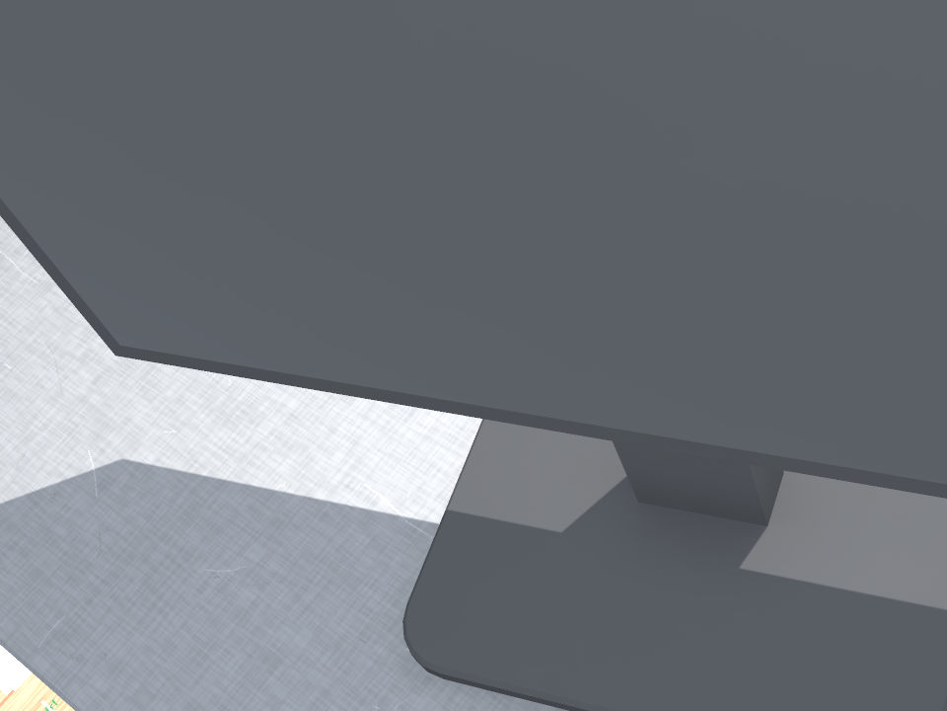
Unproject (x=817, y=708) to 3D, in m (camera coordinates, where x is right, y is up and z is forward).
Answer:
(0.126, -0.130, 0.593)

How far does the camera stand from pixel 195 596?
0.714 metres

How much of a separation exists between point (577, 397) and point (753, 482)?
82mm

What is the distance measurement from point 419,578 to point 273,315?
0.134 m

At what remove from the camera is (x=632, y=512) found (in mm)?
663

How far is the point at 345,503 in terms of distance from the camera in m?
0.720

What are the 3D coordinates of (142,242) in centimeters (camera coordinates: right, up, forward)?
(-12.4, 4.2, 60.4)

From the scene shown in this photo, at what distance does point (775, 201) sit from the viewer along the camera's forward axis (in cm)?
44.7

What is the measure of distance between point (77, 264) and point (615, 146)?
273mm

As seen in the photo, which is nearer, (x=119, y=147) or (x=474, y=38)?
(x=474, y=38)

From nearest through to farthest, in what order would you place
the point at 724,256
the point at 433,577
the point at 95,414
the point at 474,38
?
1. the point at 474,38
2. the point at 724,256
3. the point at 433,577
4. the point at 95,414

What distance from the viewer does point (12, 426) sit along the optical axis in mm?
805

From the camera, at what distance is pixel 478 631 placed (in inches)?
25.68

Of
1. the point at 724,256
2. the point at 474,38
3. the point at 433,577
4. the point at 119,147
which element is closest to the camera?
the point at 474,38

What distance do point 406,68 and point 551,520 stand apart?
0.268 m

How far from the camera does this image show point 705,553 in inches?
25.29

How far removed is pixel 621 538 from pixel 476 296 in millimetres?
155

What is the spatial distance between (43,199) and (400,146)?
0.179 metres

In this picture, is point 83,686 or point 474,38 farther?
point 83,686

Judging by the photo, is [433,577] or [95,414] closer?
[433,577]

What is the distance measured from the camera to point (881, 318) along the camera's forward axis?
47.6 centimetres

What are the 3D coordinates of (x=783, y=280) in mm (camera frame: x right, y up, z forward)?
(92, 22, 478)

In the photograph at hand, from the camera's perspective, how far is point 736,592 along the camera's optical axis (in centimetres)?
62.9
